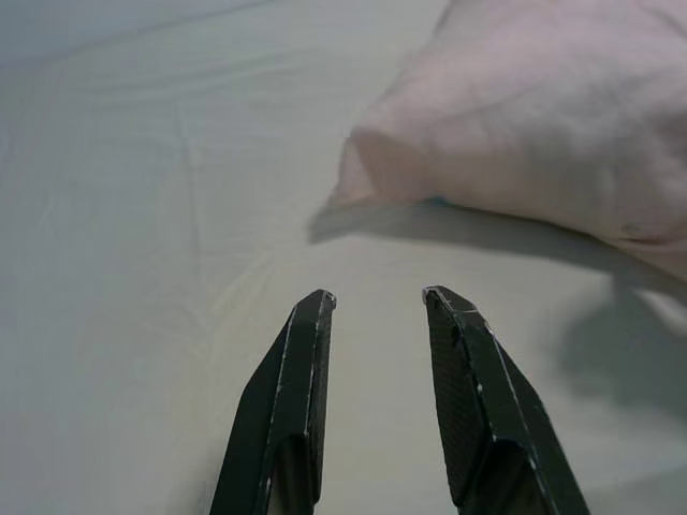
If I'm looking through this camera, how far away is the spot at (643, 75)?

about 21.6 cm

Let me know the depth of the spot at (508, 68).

about 24.0 cm

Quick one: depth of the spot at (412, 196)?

about 30.0 cm

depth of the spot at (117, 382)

about 29.1 cm

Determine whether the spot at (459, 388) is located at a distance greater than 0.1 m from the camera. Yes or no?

no

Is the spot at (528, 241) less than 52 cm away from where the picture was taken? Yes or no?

yes

